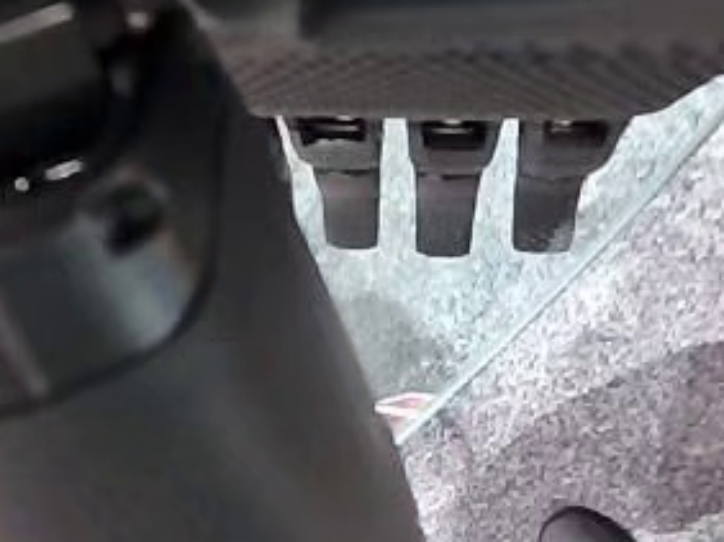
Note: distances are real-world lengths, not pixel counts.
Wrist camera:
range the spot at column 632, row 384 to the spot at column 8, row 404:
61.9 cm
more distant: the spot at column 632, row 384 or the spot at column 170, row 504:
the spot at column 632, row 384
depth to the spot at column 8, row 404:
5.7 cm
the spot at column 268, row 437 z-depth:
6.4 cm
